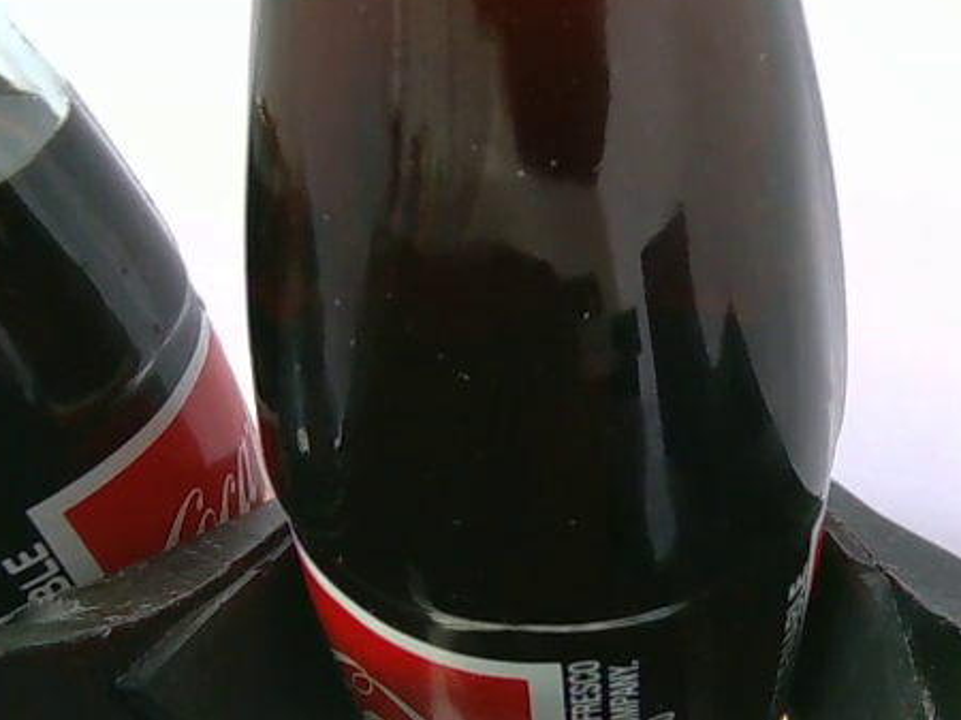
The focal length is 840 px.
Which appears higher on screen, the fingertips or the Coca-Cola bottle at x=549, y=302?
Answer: the Coca-Cola bottle at x=549, y=302
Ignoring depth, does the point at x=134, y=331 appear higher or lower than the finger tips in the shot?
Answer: higher
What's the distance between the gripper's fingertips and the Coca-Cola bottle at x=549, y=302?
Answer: 8.6 centimetres
